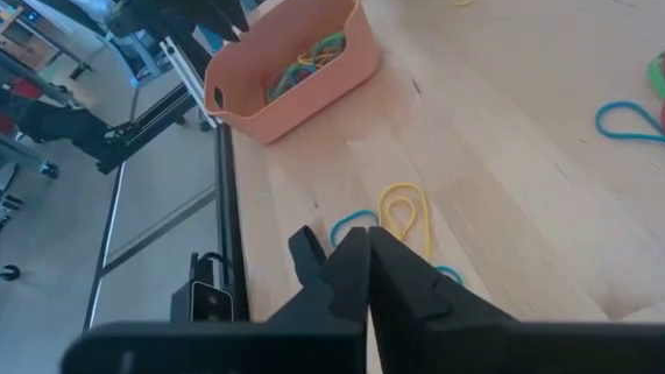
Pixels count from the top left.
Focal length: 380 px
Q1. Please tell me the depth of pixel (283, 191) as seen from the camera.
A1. I'd estimate 400 mm.

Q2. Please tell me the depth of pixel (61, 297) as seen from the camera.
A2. I'd estimate 2348 mm.

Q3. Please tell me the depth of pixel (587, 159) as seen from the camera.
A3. I'd estimate 249 mm.

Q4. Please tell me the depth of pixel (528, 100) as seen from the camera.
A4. I'd estimate 297 mm.

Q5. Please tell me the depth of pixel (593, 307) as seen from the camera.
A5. I'd estimate 206 mm.

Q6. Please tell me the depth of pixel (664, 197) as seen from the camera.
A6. I'd estimate 215 mm.

